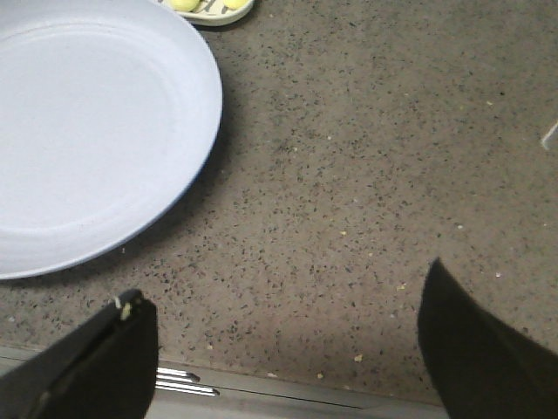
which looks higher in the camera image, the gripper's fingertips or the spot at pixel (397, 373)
The gripper's fingertips
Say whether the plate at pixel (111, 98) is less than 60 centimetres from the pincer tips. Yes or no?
Yes
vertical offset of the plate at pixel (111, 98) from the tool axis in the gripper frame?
3.0 centimetres up
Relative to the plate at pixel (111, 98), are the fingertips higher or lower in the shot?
Lower
